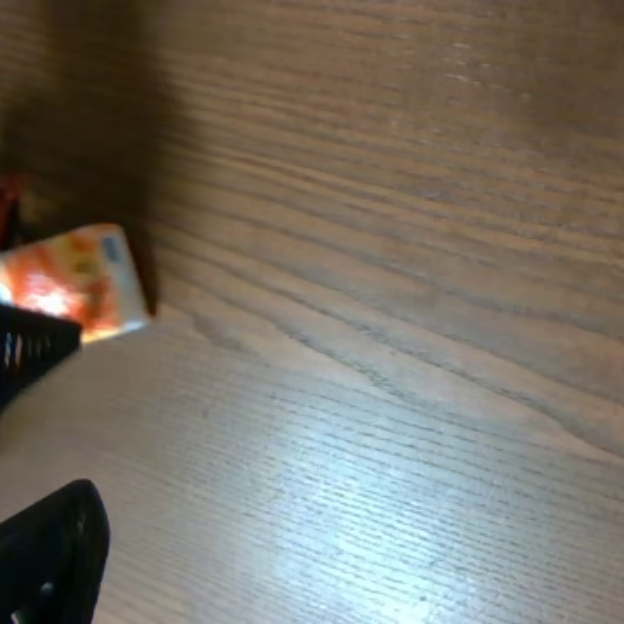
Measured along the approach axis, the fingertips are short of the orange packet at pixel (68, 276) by 0.17 m.
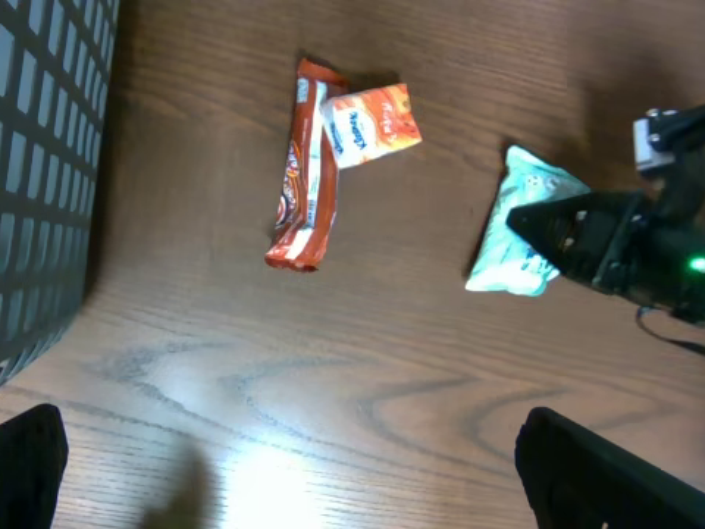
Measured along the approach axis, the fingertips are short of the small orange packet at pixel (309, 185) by 0.29 m.
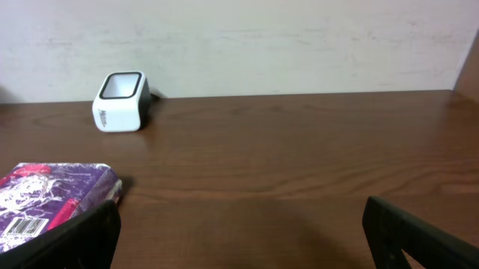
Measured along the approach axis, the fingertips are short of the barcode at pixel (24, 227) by 0.09 m.
